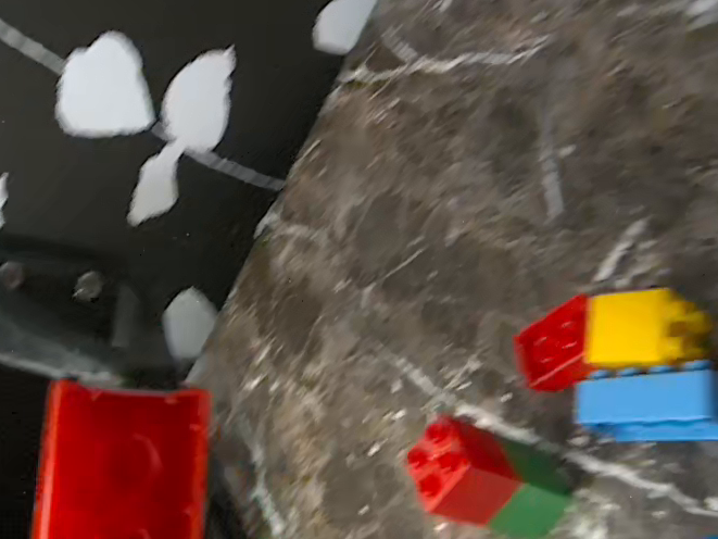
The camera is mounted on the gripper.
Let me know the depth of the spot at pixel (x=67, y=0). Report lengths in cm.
Around 67.5 centimetres
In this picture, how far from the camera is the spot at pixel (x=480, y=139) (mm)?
Around 537 millimetres
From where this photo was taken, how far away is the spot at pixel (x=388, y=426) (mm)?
Around 520 millimetres
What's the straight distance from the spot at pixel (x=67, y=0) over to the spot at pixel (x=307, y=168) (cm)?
Around 28.1 centimetres
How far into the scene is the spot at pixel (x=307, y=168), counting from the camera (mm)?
Around 741 millimetres
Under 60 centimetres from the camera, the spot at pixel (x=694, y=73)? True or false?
True
